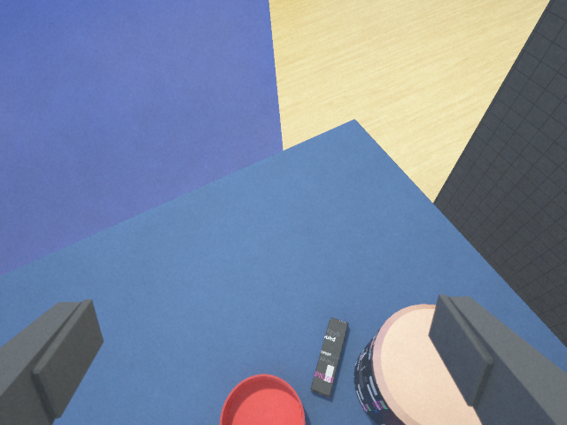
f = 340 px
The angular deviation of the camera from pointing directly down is 31°.
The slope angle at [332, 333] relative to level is 0°.
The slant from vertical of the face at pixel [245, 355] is 90°.
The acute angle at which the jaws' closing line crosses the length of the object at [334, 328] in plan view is 69°.
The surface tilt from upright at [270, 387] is 90°.
